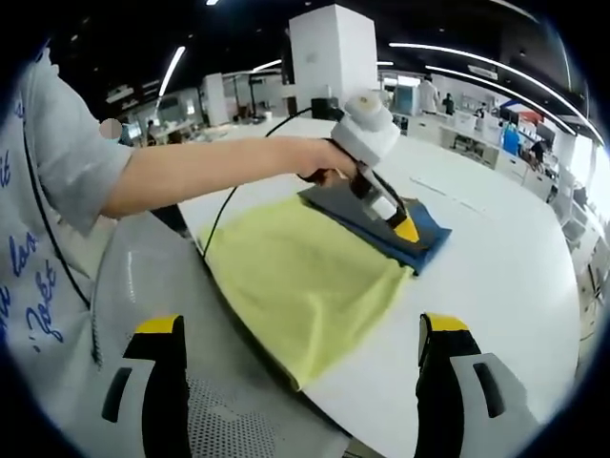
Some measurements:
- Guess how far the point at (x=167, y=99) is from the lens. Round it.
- 394 cm.
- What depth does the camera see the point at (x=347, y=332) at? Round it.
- 22 cm.
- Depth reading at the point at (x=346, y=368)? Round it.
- 19 cm.
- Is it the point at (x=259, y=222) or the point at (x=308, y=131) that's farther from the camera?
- The point at (x=308, y=131).
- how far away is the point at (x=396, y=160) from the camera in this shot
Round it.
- 66 cm.
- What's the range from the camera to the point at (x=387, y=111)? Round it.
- 18 cm.
